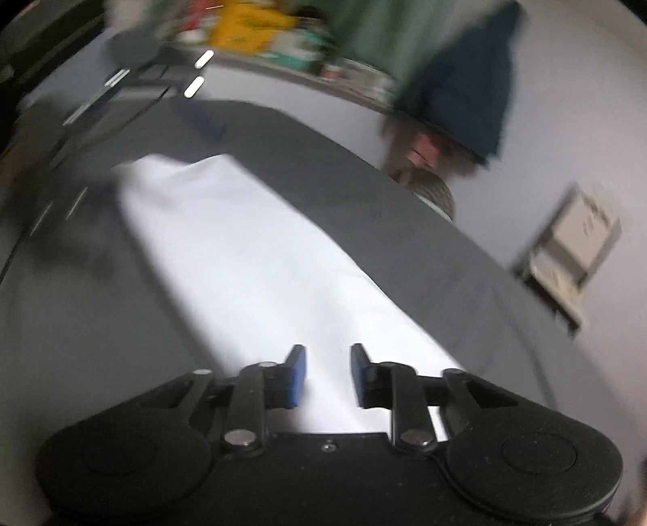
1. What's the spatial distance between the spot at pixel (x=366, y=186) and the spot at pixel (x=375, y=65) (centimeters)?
My estimate is 107.3 centimetres.
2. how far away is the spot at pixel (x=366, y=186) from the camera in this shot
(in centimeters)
56.0 centimetres or so.
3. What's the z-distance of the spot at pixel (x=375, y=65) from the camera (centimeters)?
Around 117.8 centimetres.
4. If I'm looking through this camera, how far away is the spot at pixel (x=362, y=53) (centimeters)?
117.5 centimetres.
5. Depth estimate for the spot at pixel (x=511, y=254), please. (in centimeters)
Maybe 155.9 centimetres.
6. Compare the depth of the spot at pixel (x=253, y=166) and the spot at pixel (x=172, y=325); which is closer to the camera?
The spot at pixel (x=172, y=325), it seems.
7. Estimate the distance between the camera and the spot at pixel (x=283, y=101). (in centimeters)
It's 84.4 centimetres away.
